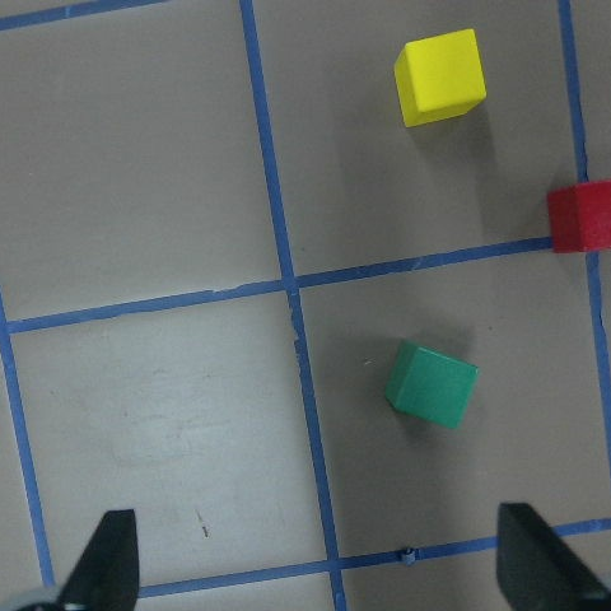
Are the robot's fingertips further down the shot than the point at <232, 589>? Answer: no
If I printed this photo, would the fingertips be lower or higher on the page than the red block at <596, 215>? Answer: lower
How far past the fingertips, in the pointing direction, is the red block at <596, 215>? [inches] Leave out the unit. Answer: 10.7
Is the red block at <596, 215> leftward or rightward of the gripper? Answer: right
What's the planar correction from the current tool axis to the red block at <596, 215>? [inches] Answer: right 8.6 and up 3.7
